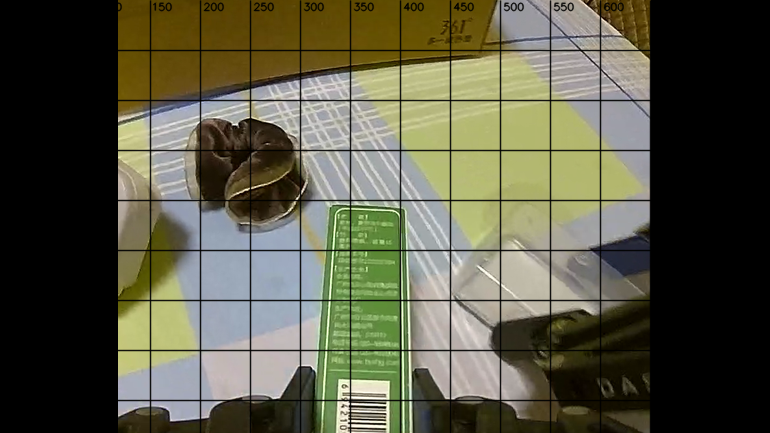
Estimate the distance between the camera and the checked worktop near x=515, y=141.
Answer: ~31.0 cm
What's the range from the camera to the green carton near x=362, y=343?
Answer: ~14.5 cm
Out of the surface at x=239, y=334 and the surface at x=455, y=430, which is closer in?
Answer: The surface at x=455, y=430
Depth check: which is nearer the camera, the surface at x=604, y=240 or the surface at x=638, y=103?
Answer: The surface at x=604, y=240
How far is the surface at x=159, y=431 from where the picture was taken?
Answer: ~8.0 cm
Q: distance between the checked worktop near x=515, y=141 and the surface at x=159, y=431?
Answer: ~27.9 cm
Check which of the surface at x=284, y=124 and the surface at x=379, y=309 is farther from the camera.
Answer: The surface at x=284, y=124
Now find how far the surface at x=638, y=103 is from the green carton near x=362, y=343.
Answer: ~34.3 cm
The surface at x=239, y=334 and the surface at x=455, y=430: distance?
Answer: ~13.6 cm
